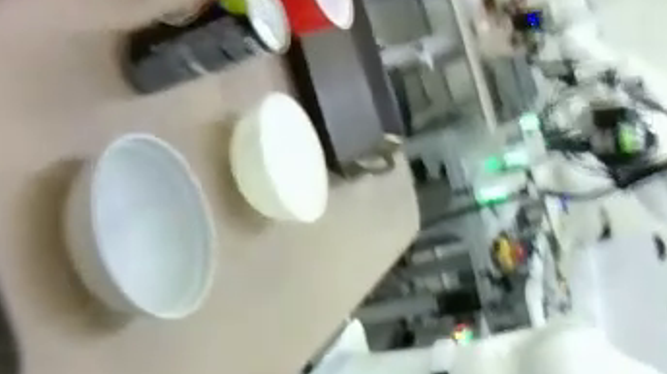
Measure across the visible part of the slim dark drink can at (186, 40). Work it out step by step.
Actual size ≈ 11.8 cm
Edge pixels: (124, 60), (281, 10)
Size in the image = √((281 - 124)² + (60 - 10)²) = 165 px
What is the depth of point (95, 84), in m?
0.465
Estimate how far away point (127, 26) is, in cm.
51.2
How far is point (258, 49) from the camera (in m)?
0.467
